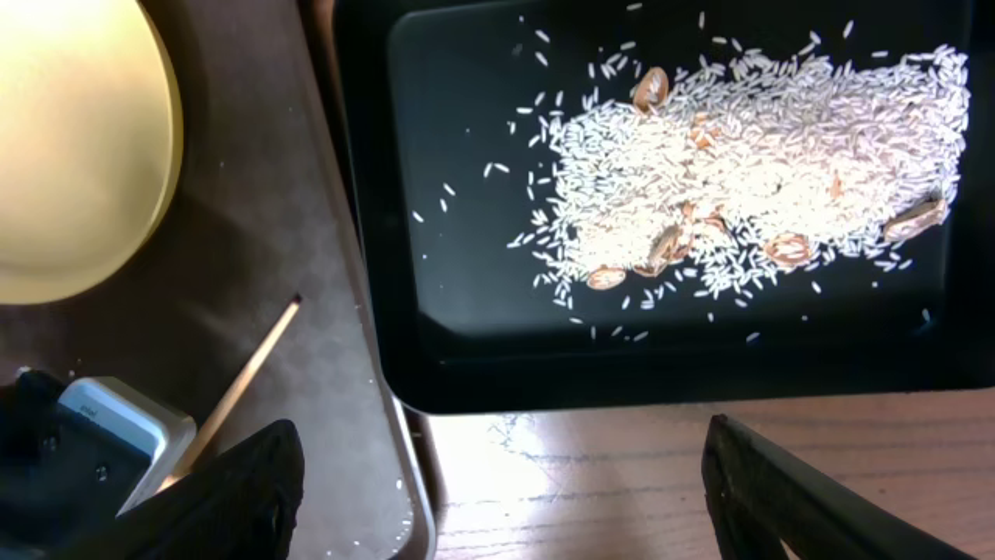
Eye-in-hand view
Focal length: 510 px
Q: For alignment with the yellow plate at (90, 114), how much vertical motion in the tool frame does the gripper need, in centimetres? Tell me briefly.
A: I'd say 4.3 cm up.
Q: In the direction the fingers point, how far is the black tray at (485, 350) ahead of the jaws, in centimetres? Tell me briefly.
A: Something like 14.6 cm.
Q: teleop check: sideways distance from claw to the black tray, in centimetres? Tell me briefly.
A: About 0.4 cm to the left.
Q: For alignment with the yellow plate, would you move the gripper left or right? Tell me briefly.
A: The yellow plate? left.
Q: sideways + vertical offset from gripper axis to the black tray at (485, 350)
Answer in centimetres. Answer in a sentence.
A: The gripper should go 0.4 cm to the left and 6.9 cm down.
